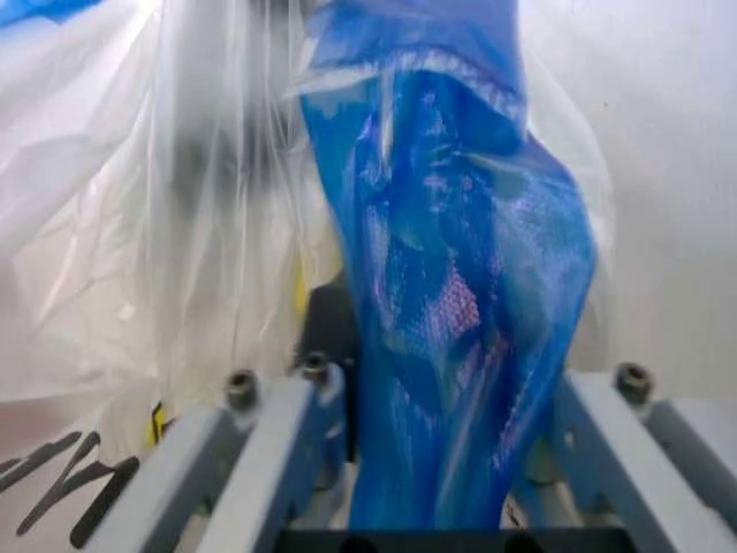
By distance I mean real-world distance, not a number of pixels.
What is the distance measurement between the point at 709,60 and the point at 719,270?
84 millimetres

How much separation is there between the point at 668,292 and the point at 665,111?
0.080 meters

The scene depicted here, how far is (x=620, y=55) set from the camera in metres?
0.180

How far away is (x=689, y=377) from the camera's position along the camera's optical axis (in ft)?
0.750

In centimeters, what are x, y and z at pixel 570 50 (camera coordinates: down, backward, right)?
(-8.6, -18.7, 10.3)

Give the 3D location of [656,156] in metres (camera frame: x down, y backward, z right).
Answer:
(-0.047, -0.190, 0.149)

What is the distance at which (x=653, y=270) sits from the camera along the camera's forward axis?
21.2 cm

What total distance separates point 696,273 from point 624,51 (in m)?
0.102

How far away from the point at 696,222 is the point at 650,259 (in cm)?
2.4

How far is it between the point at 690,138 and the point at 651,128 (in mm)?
17

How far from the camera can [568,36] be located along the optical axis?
7.27 inches

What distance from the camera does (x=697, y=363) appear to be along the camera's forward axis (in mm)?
223

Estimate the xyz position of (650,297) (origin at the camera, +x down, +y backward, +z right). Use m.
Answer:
(0.009, -0.219, 0.167)

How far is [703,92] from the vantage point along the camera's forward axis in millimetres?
173

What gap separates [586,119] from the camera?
195 mm

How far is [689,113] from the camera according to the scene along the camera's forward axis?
0.178m

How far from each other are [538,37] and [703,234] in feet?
0.384

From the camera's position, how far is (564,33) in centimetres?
18.5
